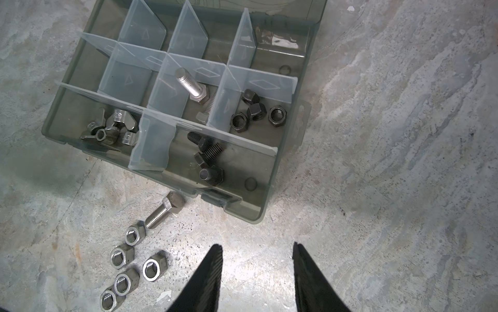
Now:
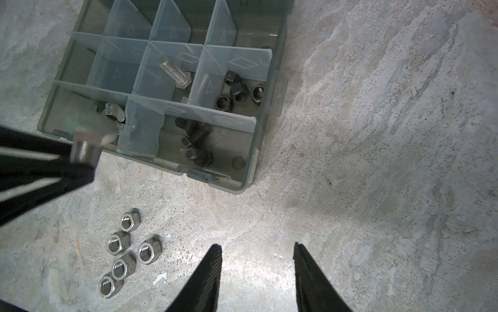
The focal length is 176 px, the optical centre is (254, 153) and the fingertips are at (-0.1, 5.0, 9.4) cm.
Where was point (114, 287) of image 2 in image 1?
[116, 302]
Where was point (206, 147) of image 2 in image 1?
[218, 165]
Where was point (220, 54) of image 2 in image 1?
[241, 74]
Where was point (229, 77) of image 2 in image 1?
[248, 96]
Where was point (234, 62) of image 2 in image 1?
[254, 83]
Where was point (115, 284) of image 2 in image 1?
[117, 299]
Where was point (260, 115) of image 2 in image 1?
[282, 144]
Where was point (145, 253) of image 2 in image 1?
[151, 270]
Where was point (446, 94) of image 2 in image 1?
[466, 135]
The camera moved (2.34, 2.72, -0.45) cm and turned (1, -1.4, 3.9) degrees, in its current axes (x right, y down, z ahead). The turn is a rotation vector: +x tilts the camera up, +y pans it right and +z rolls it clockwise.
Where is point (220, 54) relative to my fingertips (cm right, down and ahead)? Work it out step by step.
Match in image 1: (241, 74)
Lens distortion: small, but non-square pixels can throw off triangulation
Depth ≈ 19.0 cm
Right of the camera ≈ -3.7 cm
Down from the camera ≈ -10.0 cm
Offset = (right, down, depth) - fingertips = (-3.7, -10.0, 19.0) - (-0.1, 5.0, 9.4) = (-3.6, -15.0, 9.6) cm
Would closing now pinch that exact spot? no
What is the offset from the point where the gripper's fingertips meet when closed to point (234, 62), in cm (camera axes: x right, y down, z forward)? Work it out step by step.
Match in image 1: (254, 83)
Lens distortion: small, but non-square pixels can throw off triangulation
Depth ≈ 19.9 cm
Right of the camera ≈ -2.4 cm
Down from the camera ≈ -9.6 cm
Offset = (right, down, depth) - fingertips = (-2.4, -9.6, 19.9) - (-0.1, 5.0, 9.4) = (-2.3, -14.6, 10.5) cm
Would closing now pinch that exact spot? no
